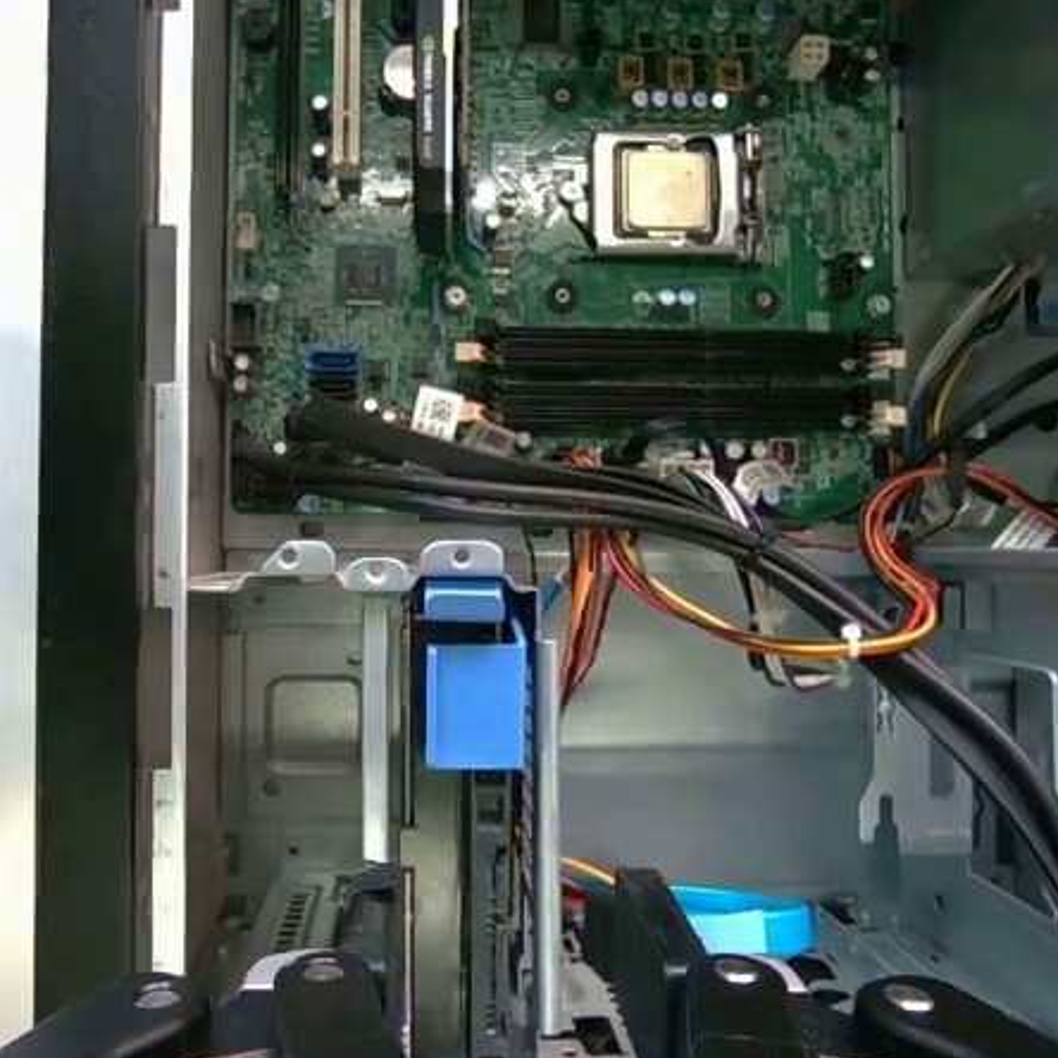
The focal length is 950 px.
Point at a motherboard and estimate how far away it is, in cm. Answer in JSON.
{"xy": [565, 187], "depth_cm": 34.5}
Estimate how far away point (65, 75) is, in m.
0.181
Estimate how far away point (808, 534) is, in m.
0.344
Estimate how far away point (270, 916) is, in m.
0.312
